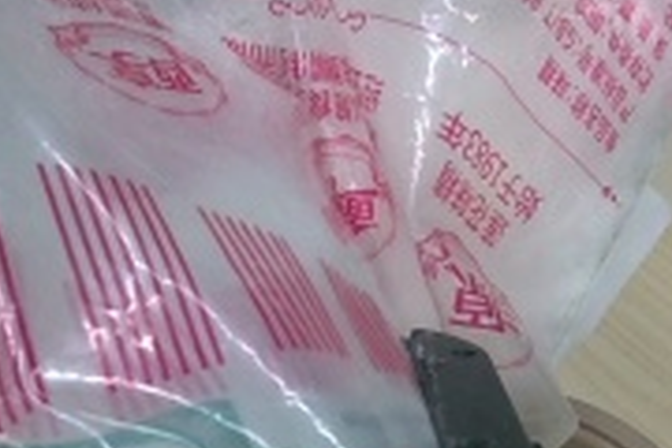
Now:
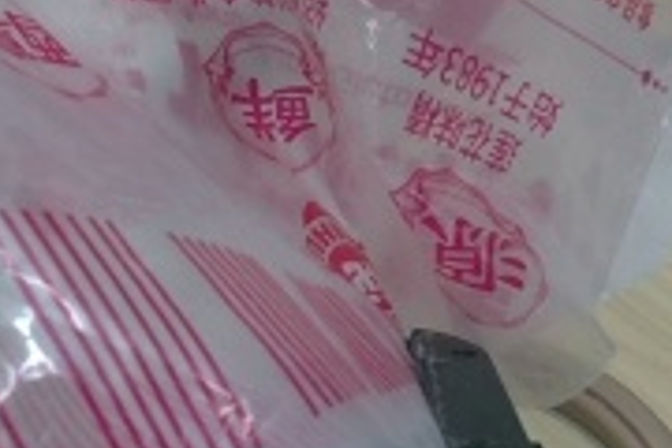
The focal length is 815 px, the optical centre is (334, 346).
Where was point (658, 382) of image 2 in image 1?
out of view
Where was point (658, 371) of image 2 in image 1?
out of view
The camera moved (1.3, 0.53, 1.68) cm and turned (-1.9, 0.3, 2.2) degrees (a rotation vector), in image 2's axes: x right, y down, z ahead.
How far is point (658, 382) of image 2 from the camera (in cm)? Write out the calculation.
Match in image 1: out of view, so can't triangulate
Depth by eye ≈ 26.2 cm
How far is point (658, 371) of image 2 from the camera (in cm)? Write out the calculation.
Match in image 1: out of view, so can't triangulate
Depth by eye ≈ 26.4 cm
